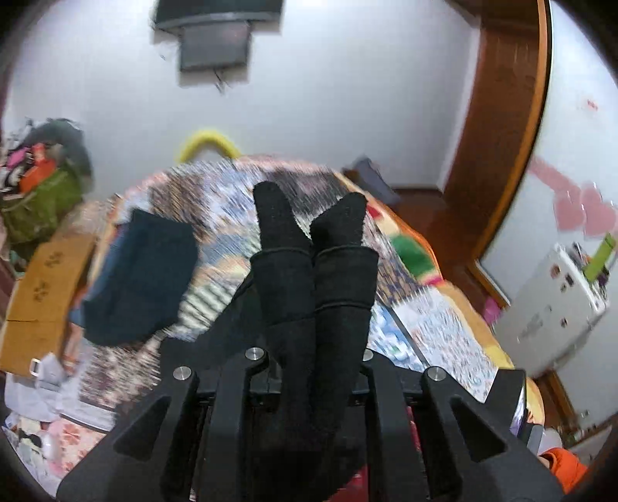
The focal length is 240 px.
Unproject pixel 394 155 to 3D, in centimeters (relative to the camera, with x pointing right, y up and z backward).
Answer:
(70.2, 78.7, -179.1)

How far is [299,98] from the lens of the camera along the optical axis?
1.283 metres

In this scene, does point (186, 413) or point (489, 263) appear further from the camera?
point (489, 263)

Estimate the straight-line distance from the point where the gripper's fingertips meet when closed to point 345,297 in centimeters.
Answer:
6.2

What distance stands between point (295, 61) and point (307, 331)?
1.558m

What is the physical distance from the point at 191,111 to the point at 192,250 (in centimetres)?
111.4

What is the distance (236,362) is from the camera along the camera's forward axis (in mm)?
76

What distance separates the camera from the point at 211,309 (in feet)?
1.120

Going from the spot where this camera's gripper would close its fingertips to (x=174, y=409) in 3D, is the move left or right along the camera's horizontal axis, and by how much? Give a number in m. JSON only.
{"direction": "left", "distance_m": 0.039}

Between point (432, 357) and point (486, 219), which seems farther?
point (486, 219)

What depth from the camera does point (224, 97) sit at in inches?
44.48

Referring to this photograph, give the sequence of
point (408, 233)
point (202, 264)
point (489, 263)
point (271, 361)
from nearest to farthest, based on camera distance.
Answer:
1. point (271, 361)
2. point (202, 264)
3. point (408, 233)
4. point (489, 263)

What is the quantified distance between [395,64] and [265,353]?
191.0cm

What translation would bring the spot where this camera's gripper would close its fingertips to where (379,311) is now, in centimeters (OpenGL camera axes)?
(12.2, -7.5, -26.2)

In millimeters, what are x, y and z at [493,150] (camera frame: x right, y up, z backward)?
(1477, 795, -1370)

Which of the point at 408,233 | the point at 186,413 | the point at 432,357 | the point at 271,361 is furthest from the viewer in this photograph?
the point at 408,233

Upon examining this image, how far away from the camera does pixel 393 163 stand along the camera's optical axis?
1.847 m

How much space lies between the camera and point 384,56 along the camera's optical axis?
119.3 centimetres

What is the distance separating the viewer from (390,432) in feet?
0.149

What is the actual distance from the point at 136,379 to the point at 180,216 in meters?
0.473

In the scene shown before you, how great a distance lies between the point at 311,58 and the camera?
1114mm

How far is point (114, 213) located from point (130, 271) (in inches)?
13.02

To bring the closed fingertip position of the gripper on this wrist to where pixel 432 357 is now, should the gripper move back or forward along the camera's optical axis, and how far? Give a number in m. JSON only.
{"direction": "forward", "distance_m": 0.180}

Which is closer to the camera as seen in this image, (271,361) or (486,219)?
(271,361)

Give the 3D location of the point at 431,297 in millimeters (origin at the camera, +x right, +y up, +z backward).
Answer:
(222, -89, -388)

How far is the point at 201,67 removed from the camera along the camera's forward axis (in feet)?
2.983

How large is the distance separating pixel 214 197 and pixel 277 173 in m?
0.221
